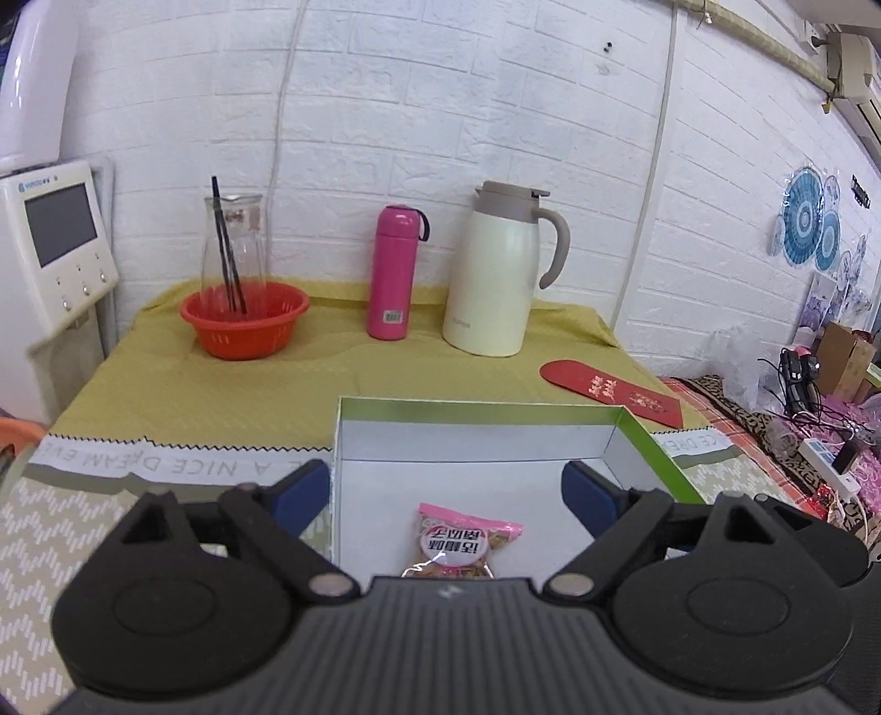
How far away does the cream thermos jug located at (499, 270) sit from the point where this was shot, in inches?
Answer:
Roughly 22.8 inches.
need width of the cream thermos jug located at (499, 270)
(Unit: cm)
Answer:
14.9 centimetres, roughly.
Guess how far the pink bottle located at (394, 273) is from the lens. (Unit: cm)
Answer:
I'd say 58.2 centimetres.
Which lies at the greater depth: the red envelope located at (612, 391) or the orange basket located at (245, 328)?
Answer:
I think the red envelope.
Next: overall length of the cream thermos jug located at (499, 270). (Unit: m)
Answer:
Somewhere around 0.265 metres.
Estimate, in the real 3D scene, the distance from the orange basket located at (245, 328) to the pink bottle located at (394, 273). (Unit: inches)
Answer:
Looks like 9.1 inches.
